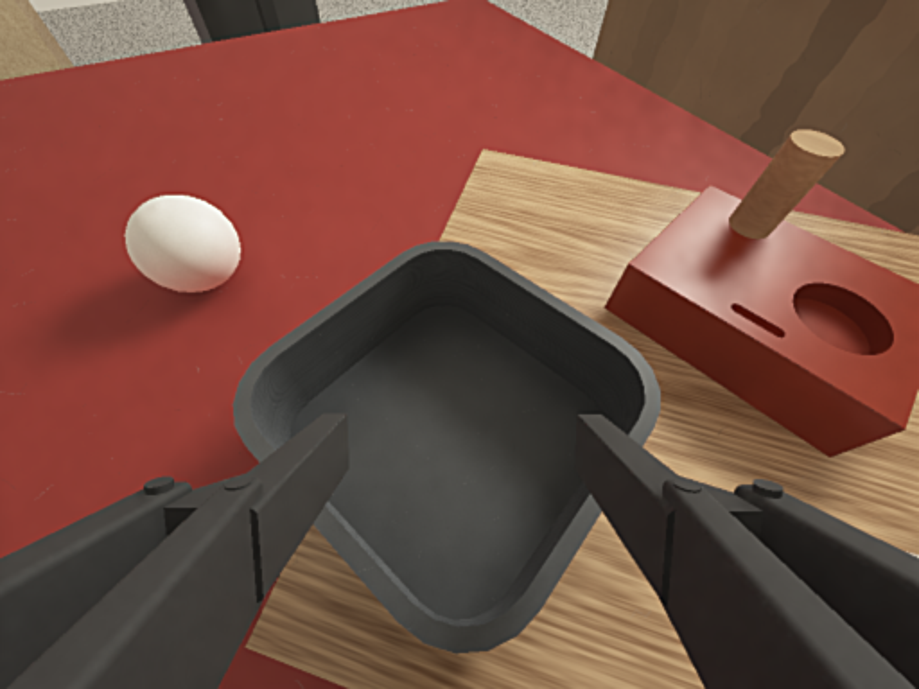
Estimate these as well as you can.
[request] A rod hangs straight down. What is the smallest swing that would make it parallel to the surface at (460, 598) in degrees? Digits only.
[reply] 90
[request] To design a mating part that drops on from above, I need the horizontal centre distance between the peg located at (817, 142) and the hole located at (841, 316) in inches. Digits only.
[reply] 2.9
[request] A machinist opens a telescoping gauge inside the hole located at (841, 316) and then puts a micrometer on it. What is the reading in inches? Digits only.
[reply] 1.9
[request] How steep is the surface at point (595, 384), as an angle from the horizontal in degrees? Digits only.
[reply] 90
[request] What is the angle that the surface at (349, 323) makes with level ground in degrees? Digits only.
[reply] 90
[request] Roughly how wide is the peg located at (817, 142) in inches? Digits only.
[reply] 1.0
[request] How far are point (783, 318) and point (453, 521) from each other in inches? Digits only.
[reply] 7.8
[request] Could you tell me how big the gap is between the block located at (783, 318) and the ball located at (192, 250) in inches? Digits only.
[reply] 9.2
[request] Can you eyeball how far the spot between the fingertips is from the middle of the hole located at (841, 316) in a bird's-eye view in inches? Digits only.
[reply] 8.6
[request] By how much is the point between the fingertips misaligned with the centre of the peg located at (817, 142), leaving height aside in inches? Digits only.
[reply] 9.4
